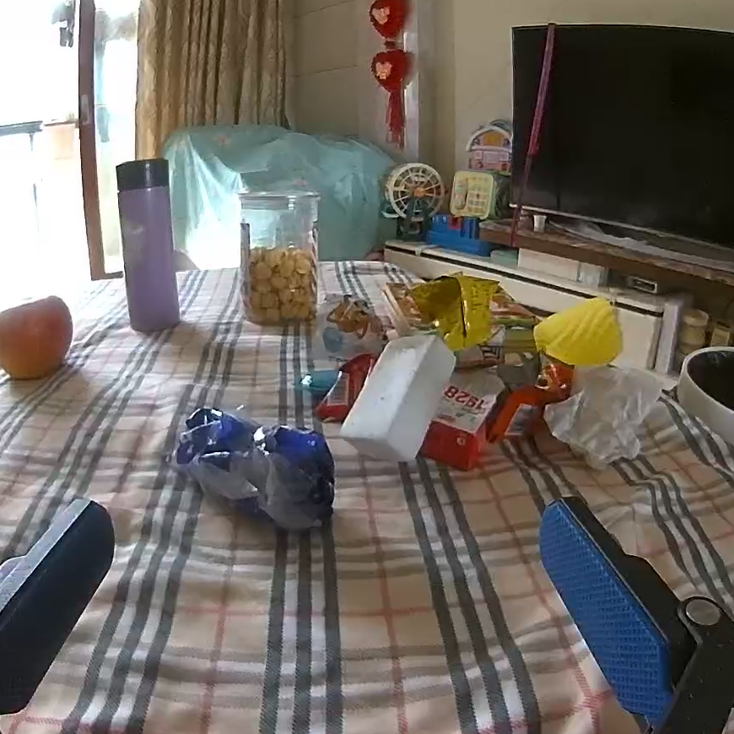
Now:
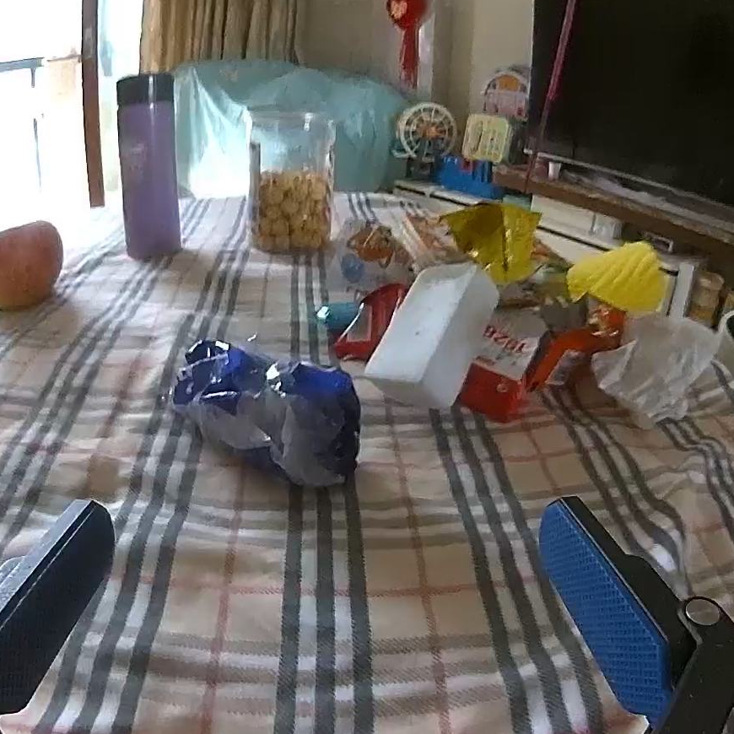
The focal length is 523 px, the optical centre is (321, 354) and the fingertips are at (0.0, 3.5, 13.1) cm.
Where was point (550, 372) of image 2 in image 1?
[508, 424]
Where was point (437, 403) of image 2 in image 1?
[402, 457]
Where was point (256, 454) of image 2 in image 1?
[246, 503]
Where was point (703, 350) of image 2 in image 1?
[646, 396]
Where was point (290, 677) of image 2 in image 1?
[274, 680]
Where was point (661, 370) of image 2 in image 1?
[608, 417]
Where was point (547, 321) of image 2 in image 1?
[504, 379]
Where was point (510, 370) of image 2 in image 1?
[469, 425]
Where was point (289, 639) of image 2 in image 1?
[274, 650]
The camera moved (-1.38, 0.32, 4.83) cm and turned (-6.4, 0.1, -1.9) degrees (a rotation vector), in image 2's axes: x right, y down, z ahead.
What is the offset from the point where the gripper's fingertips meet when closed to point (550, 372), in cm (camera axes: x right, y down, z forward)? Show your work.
Same point in image 1: (508, 424)
Lens distortion: too large to triangulate
Estimated depth ≈ 30.1 cm
Right of the camera ≈ 14.2 cm
Down from the camera ≈ 1.1 cm
From the fingertips = (right, down, depth) - fingertips = (14.2, 1.1, 30.1) - (0.0, 3.5, 13.1) = (14.2, -2.4, 17.0) cm
Is that point where the fingertips would close? no
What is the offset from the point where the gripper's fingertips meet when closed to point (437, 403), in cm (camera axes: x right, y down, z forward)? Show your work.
Same point in image 1: (402, 457)
Lens distortion: small
Corrected for the turn = (402, 457) rotated by (6.4, -0.1, 1.9) degrees = (397, 400)
Disparity in x = 397 - 437 = -40 px
Pixels from centre = 397 - 321 = 76 px
Depth = (focal length · move right - pixels from centre · move ahead) / disparity = (523 · (-1.38) - 76 · 4.83) / (-40) = (-721.74 - 367.08) / (-40) = -1088.82 / (-40) = 27.2 cm
Right of the camera ≈ 6.2 cm
Down from the camera ≈ 2.6 cm
From the fingertips = (right, down, depth) - fingertips = (6.2, 2.6, 27.2) - (0.0, 3.5, 13.1) = (6.2, -0.9, 14.1) cm
Is that point where the fingertips would close? no
